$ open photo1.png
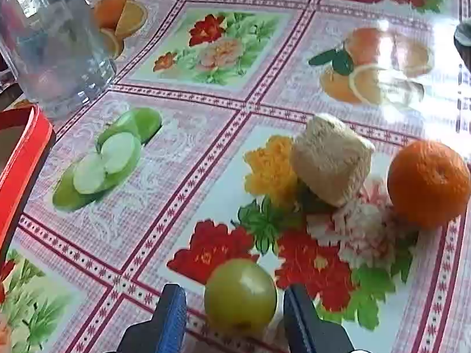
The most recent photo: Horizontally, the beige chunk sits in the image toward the right.
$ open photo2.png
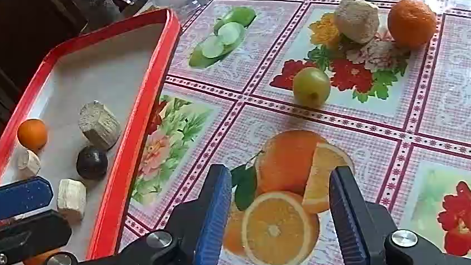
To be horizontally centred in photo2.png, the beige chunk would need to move left.
